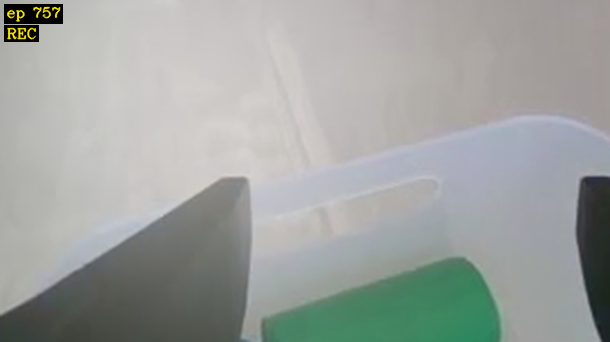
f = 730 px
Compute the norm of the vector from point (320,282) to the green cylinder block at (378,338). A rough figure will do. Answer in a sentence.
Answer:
I'd say 0.05m.
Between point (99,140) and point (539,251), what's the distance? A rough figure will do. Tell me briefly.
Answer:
Estimated: 0.16m.
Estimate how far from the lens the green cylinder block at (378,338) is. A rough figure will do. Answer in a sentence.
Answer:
It's 0.19m away.
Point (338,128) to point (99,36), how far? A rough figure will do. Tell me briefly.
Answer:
0.10m or so.
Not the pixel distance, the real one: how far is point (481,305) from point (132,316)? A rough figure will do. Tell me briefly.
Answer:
0.15m
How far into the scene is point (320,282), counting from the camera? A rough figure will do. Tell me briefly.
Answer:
Roughly 0.24m.
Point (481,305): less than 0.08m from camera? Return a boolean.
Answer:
False
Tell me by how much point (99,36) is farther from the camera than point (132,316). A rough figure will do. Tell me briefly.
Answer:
0.21m farther.
